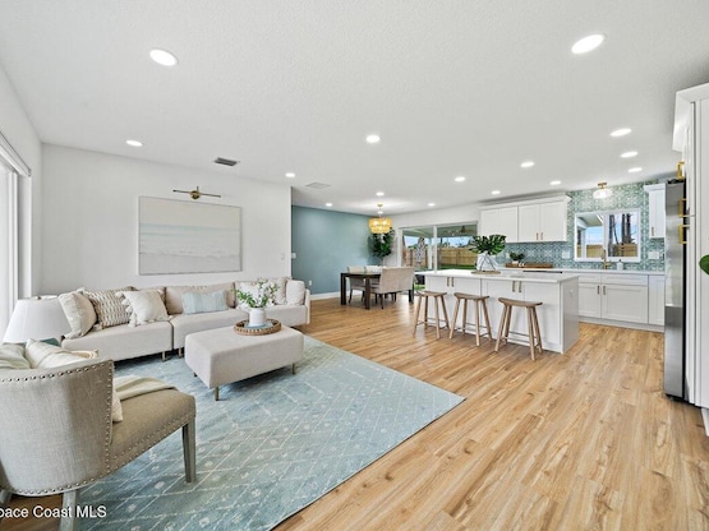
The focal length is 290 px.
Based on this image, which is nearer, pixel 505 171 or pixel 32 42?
pixel 32 42

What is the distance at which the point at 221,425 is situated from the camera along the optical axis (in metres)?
2.05

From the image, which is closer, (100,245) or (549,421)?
(549,421)

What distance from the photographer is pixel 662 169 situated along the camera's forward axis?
4503 mm

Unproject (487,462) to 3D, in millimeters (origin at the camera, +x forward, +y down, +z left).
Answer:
(1760, 1168, -776)

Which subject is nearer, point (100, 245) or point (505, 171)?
point (100, 245)

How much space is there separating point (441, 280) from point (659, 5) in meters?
3.62

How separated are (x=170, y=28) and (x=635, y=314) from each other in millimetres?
6807

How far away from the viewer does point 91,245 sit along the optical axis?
141 inches

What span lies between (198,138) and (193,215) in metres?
1.50

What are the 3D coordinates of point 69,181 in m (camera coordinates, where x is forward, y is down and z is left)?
(3.43, -1.04, 3.56)

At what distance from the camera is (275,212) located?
530 cm

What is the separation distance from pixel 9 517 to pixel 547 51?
3.87 m

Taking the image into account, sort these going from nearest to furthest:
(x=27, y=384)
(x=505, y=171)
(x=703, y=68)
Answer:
(x=27, y=384) → (x=703, y=68) → (x=505, y=171)

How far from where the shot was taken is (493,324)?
424 centimetres

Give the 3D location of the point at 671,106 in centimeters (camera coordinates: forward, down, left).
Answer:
(262, -138, -272)

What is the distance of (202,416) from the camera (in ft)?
7.06

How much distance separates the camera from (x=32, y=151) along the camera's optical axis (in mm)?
2827

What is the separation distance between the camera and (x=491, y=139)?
131 inches

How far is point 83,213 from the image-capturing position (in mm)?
3525

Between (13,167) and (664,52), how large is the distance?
5.10 m

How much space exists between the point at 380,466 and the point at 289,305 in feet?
10.3

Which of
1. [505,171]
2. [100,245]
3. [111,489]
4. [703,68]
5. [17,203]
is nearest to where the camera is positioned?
[111,489]
